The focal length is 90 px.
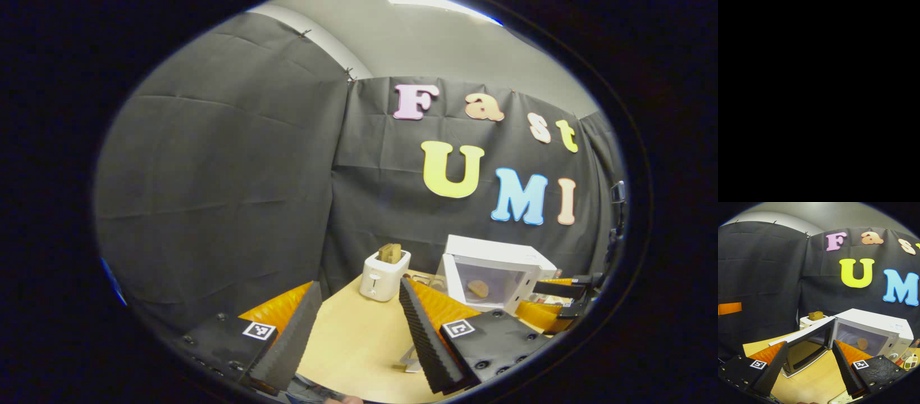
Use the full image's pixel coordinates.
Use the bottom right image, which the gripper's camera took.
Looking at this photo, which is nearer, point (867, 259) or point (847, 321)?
point (847, 321)

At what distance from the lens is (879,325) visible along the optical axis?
317 mm

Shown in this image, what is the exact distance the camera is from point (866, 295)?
26.12 inches

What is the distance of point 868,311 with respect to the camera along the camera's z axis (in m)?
0.65

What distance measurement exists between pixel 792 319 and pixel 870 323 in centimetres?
89.5

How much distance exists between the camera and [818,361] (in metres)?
0.36

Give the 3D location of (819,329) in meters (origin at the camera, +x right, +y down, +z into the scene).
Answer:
(0.004, 0.121, 0.338)

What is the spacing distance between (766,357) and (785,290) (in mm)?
956

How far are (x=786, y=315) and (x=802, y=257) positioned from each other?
2.835ft

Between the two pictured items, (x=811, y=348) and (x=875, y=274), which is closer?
(x=811, y=348)

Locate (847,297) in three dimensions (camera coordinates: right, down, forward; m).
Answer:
(0.257, -0.050, 0.773)

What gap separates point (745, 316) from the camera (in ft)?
2.14

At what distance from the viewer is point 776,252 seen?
2.441 feet

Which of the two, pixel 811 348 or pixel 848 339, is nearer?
pixel 811 348

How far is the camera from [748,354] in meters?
0.30

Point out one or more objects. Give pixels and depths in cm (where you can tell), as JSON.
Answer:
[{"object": "white microwave", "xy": [883, 321], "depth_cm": 36.4}, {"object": "wooden table", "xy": [816, 381]}, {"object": "bottle", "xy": [915, 345]}]

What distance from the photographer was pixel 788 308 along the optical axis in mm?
1016

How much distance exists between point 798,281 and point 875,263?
0.88 m
